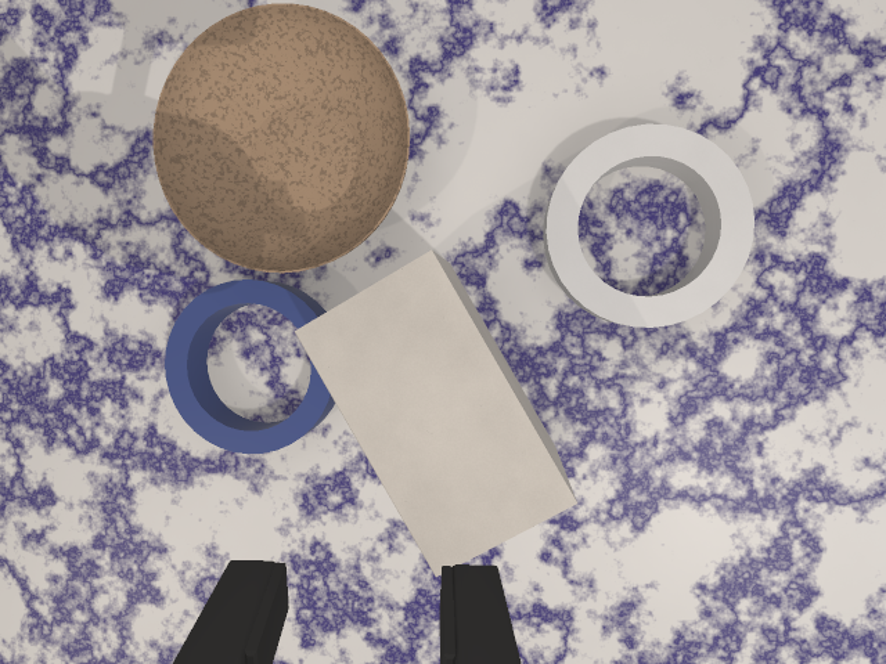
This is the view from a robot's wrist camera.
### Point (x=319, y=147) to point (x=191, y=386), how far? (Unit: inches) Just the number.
6

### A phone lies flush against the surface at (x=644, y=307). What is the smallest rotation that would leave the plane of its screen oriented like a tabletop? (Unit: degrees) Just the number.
0

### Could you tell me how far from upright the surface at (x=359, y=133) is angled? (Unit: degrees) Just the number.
61

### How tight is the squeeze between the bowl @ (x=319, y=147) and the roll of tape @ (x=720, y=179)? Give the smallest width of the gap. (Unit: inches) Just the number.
3

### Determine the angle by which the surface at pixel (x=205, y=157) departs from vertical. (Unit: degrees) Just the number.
51

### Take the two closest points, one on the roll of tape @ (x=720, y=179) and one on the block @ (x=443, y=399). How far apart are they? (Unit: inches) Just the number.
2

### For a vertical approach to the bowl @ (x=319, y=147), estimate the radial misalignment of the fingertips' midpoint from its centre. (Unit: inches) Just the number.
7

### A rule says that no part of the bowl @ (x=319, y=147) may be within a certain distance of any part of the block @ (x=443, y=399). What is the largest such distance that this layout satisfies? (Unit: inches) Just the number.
1

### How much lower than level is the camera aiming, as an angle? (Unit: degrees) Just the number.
84

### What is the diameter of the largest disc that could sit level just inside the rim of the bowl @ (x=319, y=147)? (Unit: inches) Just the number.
6

